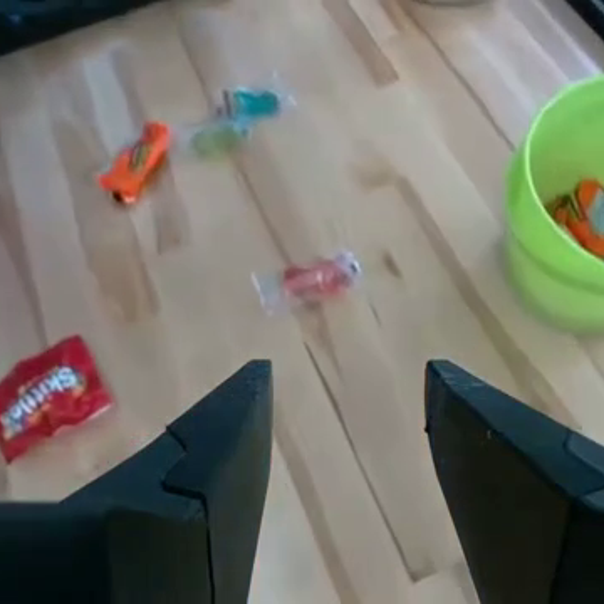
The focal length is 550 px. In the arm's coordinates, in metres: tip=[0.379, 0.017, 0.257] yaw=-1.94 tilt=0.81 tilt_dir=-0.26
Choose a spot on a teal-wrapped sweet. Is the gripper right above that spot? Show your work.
Teal-wrapped sweet: at (244, 106)
Going straight down, the gripper lands at: (376, 508)
Gap right in the picture ~ -0.100 m
Gap up in the picture ~ 0.329 m
Picture right, in the arm's axes = (cos(yaw), sin(yaw)) = (cos(-1.94), sin(-1.94)) = (-0.361, -0.933)
Picture up, in the arm's axes = (-sin(yaw), cos(yaw)) = (0.933, -0.361)
Move = gap right * picture right + gap up * picture up = -0.100 * (-0.361, -0.933) + 0.329 * (0.933, -0.361) = (0.343, -0.025) m
New position = tip + move = (0.379, 0.017) + (0.343, -0.025) = (0.722, -0.008) m
Distance to move = sqrt(0.343**2 + (-0.025)**2) = 0.344 m
Lined up (within 0.02 m)? 0.344 >= 0.02, so no
